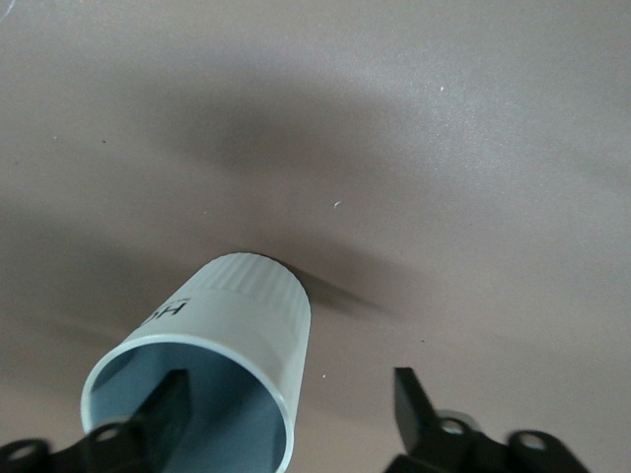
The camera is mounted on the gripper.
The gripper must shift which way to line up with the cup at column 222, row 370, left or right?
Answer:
left
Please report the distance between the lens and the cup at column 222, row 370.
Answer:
roughly 8 inches
